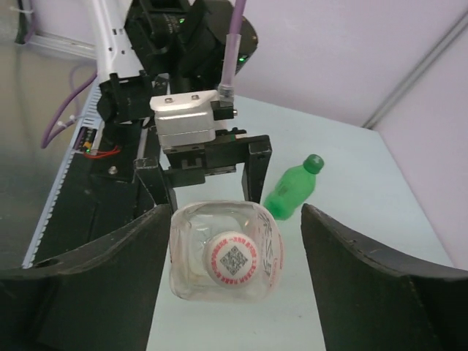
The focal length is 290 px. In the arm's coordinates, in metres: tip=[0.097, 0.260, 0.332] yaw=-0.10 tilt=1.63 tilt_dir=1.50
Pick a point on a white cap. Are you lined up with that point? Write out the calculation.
White cap: at (231, 259)
Spot straight below the gripper: (207, 255)
Gap right in the picture ≈ 0.006 m
Gap up in the picture ≈ -0.017 m
Picture right, in the arm's axes = (cos(yaw), sin(yaw)) = (cos(-0.10), sin(-0.10)) = (0.995, -0.100)
Picture up, in the arm's axes = (-sin(yaw), cos(yaw)) = (0.100, 0.995)
Move = gap right × picture right + gap up × picture up = 0.006 × (0.995, -0.100) + (-0.017) × (0.100, 0.995) = (0.004, -0.018) m
Goal = tip + move = (0.097, 0.260) + (0.004, -0.018) = (0.101, 0.242) m
Length of the move = √(0.004² + (-0.018)²) = 0.018 m
Lined up (within 0.02 m)? 0.018 < 0.02, so yes
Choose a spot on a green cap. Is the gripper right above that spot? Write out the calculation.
Green cap: at (314, 162)
Spot straight below the gripper: (207, 255)
Gap right in the picture ≈ 0.189 m
Gap up in the picture ≈ 0.246 m
Picture right, in the arm's axes = (cos(yaw), sin(yaw)) = (cos(-0.10), sin(-0.10)) = (0.995, -0.100)
Picture up, in the arm's axes = (-sin(yaw), cos(yaw)) = (0.100, 0.995)
Move = gap right × picture right + gap up × picture up = 0.189 × (0.995, -0.100) + 0.246 × (0.100, 0.995) = (0.213, 0.226) m
Goal = tip + move = (0.097, 0.260) + (0.213, 0.226) = (0.310, 0.486) m
Length of the move = √(0.213² + 0.226²) = 0.311 m
Lined up (within 0.02 m)? 0.311 ≥ 0.02, so no
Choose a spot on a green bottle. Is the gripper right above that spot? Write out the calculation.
Green bottle: at (295, 186)
Spot straight below the gripper: (207, 255)
Gap right in the picture ≈ 0.180 m
Gap up in the picture ≈ 0.235 m
Picture right, in the arm's axes = (cos(yaw), sin(yaw)) = (cos(-0.10), sin(-0.10)) = (0.995, -0.100)
Picture up, in the arm's axes = (-sin(yaw), cos(yaw)) = (0.100, 0.995)
Move = gap right × picture right + gap up × picture up = 0.180 × (0.995, -0.100) + 0.235 × (0.100, 0.995) = (0.203, 0.216) m
Goal = tip + move = (0.097, 0.260) + (0.203, 0.216) = (0.300, 0.476) m
Length of the move = √(0.203² + 0.216²) = 0.296 m
Lined up (within 0.02 m)? 0.296 ≥ 0.02, so no
